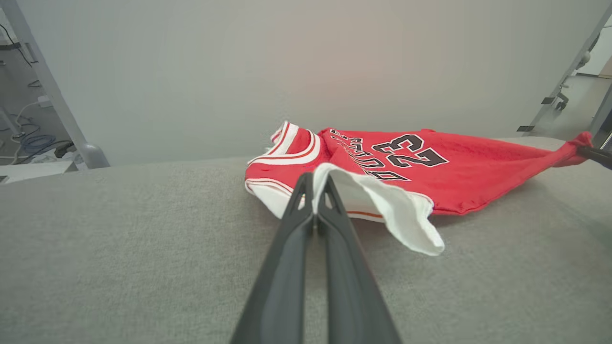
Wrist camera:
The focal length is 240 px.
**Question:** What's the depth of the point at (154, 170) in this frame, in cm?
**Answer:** 29.4 centimeters

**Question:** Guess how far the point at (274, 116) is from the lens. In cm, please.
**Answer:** 53.2 centimeters

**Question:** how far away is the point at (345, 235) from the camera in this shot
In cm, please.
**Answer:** 7.1 centimeters

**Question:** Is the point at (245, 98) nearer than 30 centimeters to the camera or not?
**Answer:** nope

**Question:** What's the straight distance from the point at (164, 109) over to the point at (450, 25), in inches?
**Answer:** 24.3 inches

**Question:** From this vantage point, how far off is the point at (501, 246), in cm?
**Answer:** 22.3 centimeters

